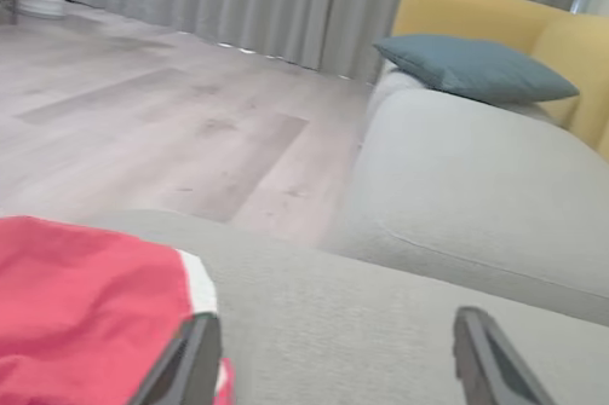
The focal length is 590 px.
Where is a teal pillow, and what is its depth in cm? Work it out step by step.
Pixel: (470, 68)
Opposite edges: (377, 43), (576, 95)
Size in the image = sqrt((576 - 377)**2 + (95 - 43)**2) = 206 px
Physical size ~ 63.9 cm
Distance from the camera = focal length * physical size / size in the image = 590 * 63.9 / 206 = 183.0 cm
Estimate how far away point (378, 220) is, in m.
0.727
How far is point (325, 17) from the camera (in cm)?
359.0
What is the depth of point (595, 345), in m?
0.458
